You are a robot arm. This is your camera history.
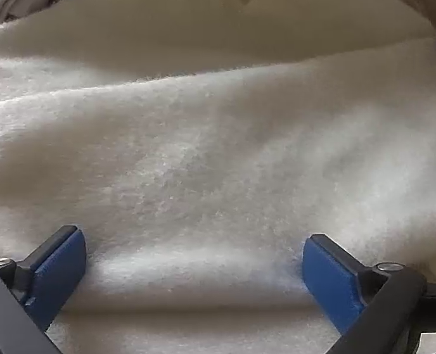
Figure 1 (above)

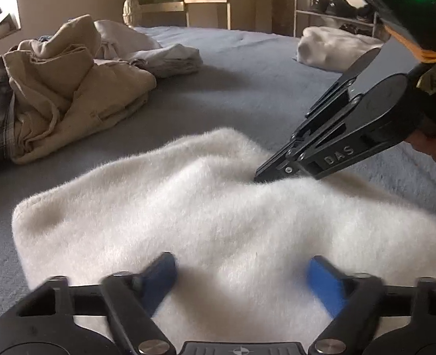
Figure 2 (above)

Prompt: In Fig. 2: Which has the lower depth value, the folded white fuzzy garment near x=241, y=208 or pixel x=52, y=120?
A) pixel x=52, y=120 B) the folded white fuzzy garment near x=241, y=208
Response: B

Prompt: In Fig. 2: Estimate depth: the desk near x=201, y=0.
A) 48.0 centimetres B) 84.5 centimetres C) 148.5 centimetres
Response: C

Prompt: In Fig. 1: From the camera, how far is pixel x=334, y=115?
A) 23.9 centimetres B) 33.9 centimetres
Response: A

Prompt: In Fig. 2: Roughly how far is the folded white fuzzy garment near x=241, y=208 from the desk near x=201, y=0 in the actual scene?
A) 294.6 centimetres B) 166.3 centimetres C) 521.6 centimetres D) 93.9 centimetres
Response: B

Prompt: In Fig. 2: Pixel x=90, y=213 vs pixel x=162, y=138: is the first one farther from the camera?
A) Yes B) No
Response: B

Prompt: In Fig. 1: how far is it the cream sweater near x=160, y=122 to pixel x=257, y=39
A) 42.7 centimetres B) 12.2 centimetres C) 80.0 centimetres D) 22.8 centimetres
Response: B

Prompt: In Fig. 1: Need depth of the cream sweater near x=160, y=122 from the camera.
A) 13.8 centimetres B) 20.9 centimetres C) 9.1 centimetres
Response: B

